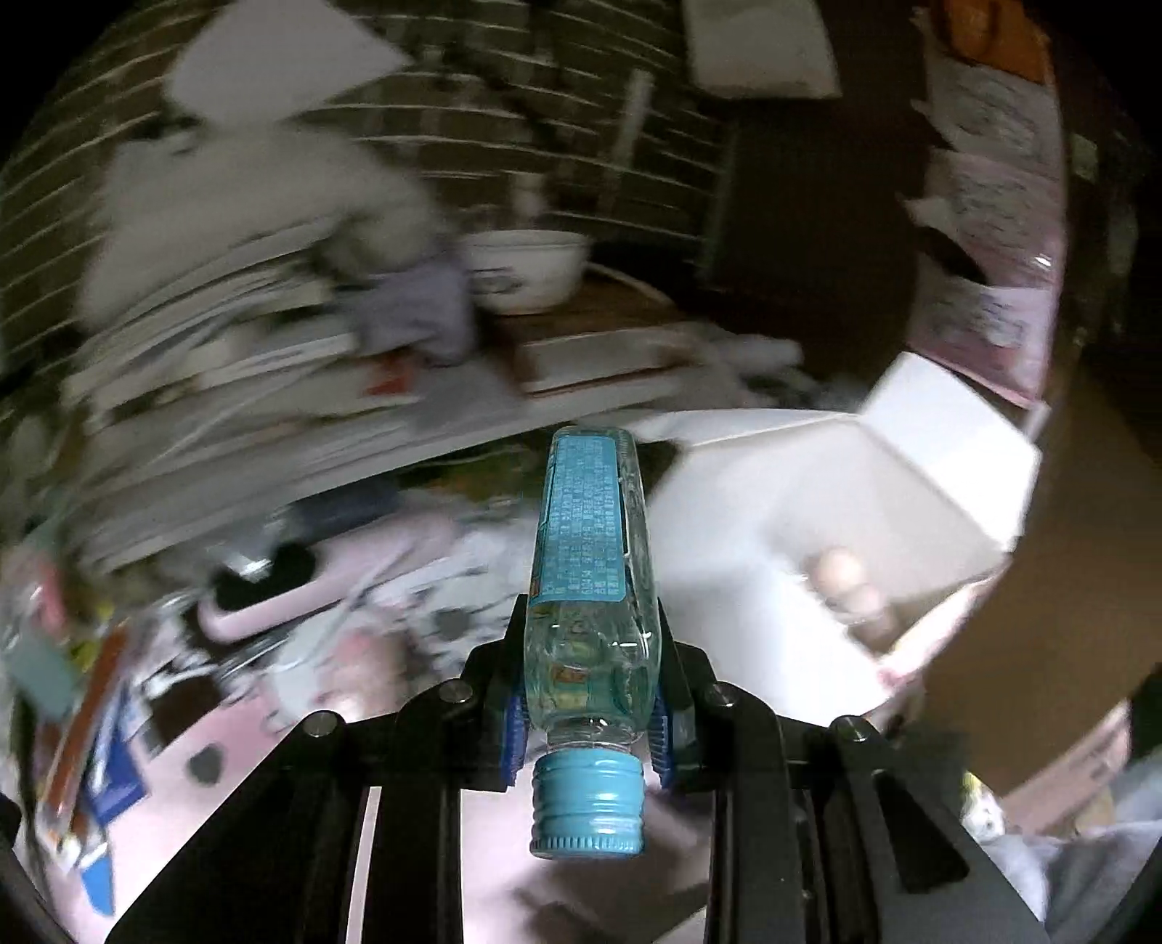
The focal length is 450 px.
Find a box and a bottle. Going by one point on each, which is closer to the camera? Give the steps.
Box: pixel (921, 483), depth ≈ 23.1 cm
Bottle: pixel (590, 621), depth ≈ 8.0 cm
Compare the depths: 8.0 < 23.1
Closer to the camera: bottle
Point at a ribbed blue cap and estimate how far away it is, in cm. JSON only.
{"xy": [587, 791], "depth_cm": 6.7}
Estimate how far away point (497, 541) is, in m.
0.324
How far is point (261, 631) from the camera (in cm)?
22.3
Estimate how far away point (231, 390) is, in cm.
23.5
